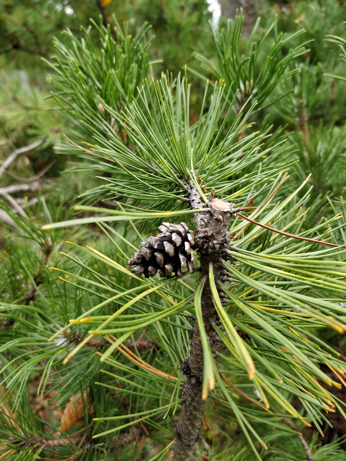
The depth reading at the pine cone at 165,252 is 21.6 cm.
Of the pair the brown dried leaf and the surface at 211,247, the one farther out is the brown dried leaf.
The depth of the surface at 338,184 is 35.8 cm.
